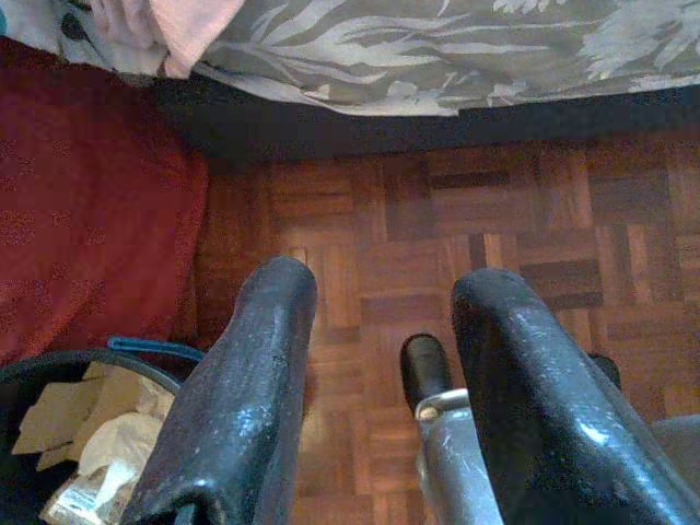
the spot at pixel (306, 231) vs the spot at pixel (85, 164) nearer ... The spot at pixel (85, 164)
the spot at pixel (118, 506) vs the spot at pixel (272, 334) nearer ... The spot at pixel (272, 334)
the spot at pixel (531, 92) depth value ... 484 mm
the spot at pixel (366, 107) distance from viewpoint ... 488 mm
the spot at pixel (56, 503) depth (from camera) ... 485 mm
